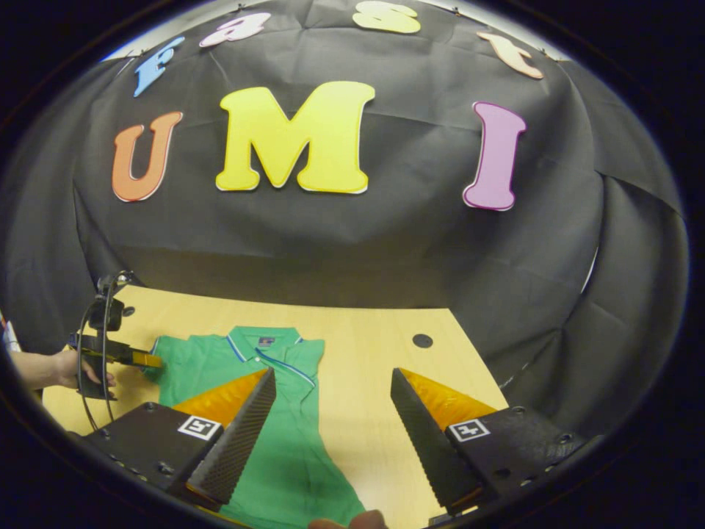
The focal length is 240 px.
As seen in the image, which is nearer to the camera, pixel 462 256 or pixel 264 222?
pixel 264 222

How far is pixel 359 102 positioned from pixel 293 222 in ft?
1.130

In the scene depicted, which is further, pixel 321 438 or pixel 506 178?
pixel 506 178

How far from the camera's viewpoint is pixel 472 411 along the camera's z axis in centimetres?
7.8

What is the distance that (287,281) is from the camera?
0.585 m

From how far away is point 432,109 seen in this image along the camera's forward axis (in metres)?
0.393

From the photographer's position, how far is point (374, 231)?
20.23 inches

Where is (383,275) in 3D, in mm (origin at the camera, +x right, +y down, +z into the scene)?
(80, 33, 593)

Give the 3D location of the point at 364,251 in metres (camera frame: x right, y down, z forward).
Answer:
(0.028, -0.034, 0.542)

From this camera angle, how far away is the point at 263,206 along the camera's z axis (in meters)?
0.483

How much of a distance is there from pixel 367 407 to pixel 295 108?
698 mm

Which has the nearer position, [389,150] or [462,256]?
[389,150]

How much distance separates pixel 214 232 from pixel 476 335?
836mm

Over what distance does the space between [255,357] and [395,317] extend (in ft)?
1.304

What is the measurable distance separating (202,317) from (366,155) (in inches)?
23.79

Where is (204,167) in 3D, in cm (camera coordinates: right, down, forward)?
(-34.5, -26.8, 43.1)

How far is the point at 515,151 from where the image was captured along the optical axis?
1.271ft

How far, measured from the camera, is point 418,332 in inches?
23.10

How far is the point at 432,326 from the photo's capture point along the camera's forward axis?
61.7 centimetres

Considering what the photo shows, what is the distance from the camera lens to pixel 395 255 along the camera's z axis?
0.555 meters

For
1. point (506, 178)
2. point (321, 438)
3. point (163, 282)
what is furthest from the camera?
point (163, 282)

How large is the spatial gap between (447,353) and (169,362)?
65.0cm

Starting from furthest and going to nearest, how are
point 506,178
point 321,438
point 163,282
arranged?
point 163,282 → point 506,178 → point 321,438
